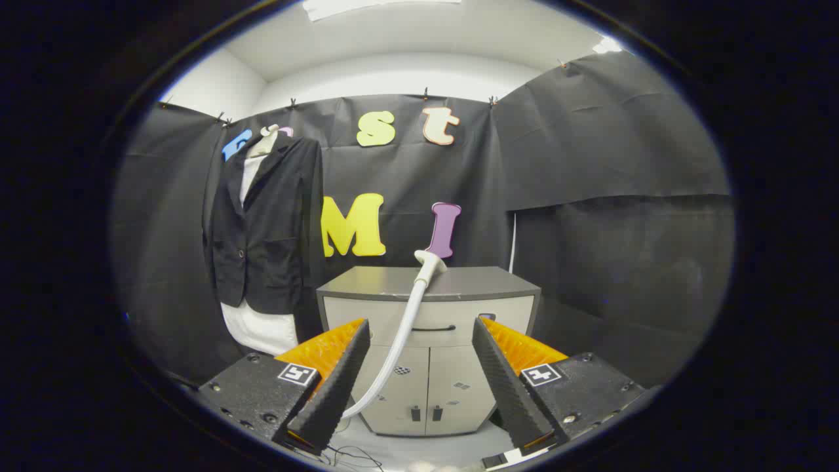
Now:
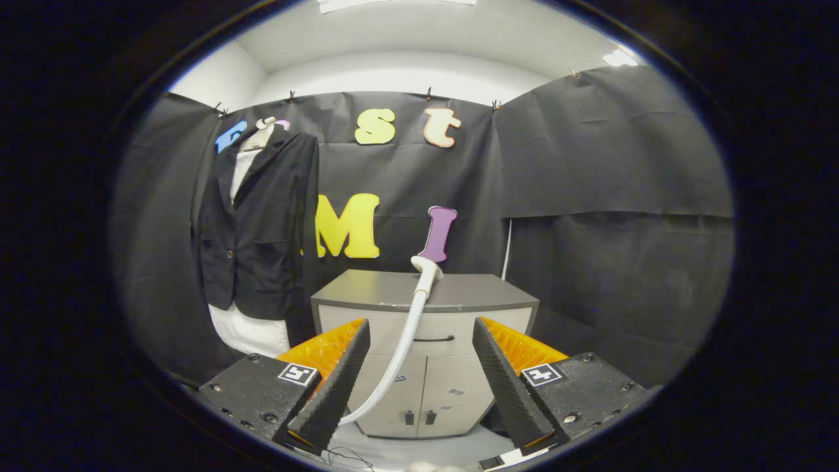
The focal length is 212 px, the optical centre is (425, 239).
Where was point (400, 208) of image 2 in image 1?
[404, 205]
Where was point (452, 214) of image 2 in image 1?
[456, 209]
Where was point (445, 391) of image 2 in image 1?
[450, 385]
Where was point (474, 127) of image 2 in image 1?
[472, 124]
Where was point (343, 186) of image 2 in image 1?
[348, 187]
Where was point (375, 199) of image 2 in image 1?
[379, 198]
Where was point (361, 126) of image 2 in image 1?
[362, 129]
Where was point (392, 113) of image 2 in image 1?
[391, 114]
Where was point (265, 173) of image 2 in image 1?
[271, 177]
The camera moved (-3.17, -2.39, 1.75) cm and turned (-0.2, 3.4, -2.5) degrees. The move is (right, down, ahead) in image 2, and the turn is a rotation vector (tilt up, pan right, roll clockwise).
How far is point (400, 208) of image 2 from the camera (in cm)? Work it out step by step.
Same point in image 1: (404, 205)
Lens distortion: small
Without the rotation = (404, 205) rotated by (0.2, -3.4, 2.5) degrees = (393, 203)
Disparity in x = 393 − 400 = -7 px, too small to triangulate
Estimated depth ≈ 97.1 cm
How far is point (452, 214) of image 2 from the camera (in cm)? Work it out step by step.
Same point in image 1: (456, 209)
Lens distortion: small
Without the rotation = (456, 209) rotated by (0.2, -3.4, 2.5) degrees = (445, 210)
Disparity in x = 445 − 452 = -7 px, too small to triangulate
Estimated depth ≈ 102.9 cm
